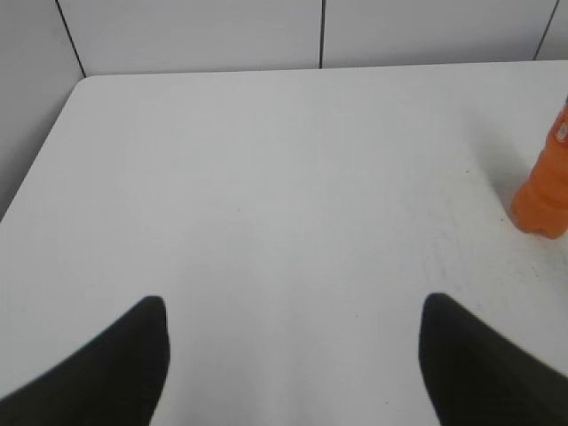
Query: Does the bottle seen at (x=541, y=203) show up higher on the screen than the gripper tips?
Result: yes
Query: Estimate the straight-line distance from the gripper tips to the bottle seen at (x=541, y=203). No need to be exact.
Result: 39 cm
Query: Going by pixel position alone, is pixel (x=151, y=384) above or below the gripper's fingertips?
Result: below
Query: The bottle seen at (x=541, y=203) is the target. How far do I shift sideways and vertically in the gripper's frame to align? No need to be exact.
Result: right by 24 cm, down by 8 cm
